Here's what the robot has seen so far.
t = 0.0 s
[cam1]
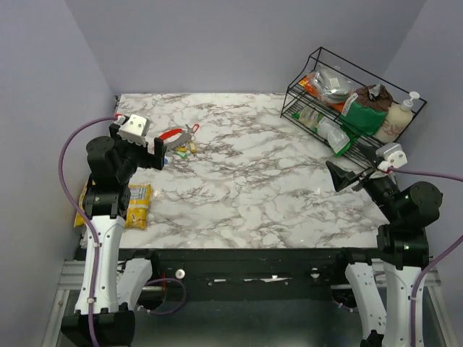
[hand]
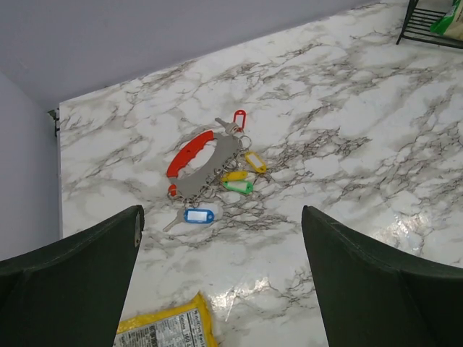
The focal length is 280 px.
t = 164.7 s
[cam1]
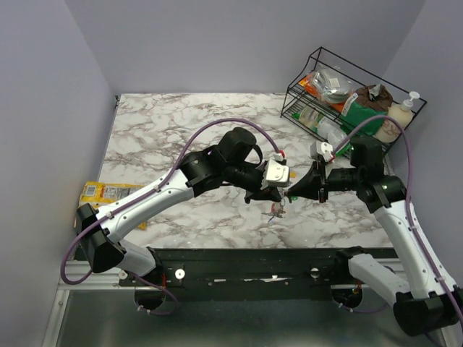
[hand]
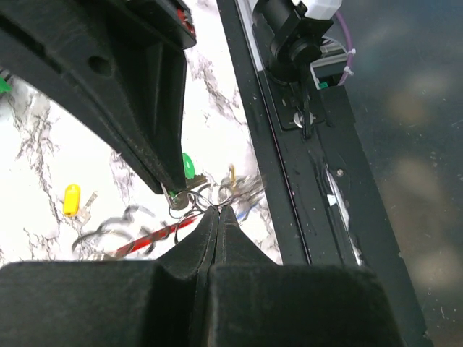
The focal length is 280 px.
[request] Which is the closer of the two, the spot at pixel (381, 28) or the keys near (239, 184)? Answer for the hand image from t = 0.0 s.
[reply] keys near (239, 184)
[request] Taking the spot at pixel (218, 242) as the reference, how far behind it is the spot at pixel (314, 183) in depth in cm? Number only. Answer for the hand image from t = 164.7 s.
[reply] 32
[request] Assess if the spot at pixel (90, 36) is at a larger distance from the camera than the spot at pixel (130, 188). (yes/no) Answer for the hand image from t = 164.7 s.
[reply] no
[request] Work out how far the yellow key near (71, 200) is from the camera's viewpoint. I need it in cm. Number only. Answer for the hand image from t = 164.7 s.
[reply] 41
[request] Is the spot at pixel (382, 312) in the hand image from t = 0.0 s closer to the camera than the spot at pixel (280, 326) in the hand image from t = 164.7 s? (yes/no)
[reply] no
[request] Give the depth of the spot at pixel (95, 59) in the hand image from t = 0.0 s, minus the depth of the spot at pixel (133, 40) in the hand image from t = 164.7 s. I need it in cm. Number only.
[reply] 43
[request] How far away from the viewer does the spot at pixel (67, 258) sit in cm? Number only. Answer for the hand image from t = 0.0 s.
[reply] 8
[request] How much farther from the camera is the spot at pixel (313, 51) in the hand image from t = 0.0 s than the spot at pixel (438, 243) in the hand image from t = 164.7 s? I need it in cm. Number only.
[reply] 20
